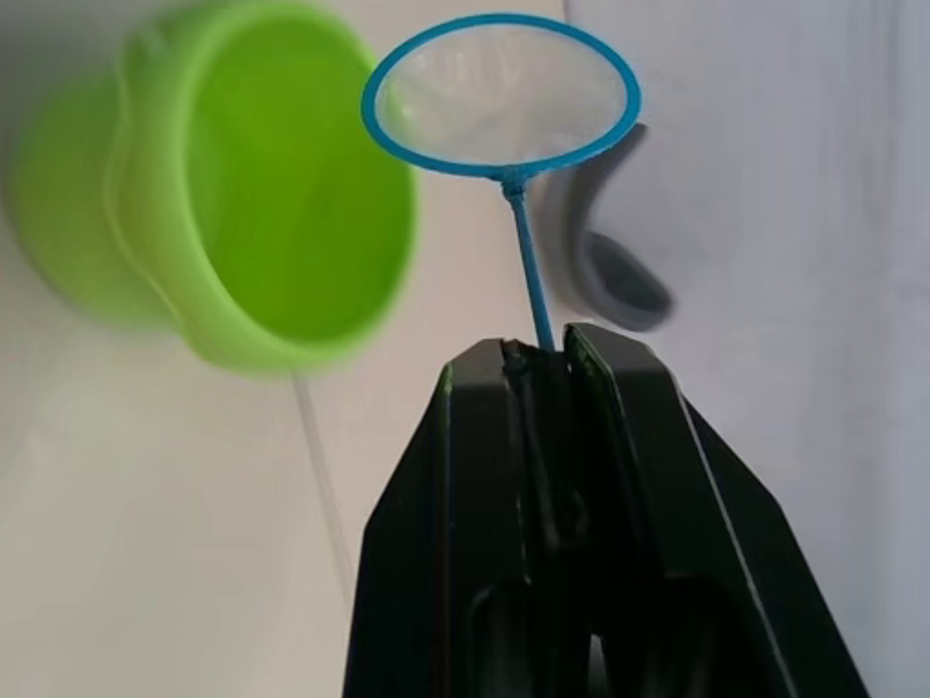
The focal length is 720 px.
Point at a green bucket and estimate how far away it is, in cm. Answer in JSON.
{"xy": [282, 193], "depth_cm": 26.3}
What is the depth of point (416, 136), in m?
0.185
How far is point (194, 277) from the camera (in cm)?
17.7
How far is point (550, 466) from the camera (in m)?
0.069
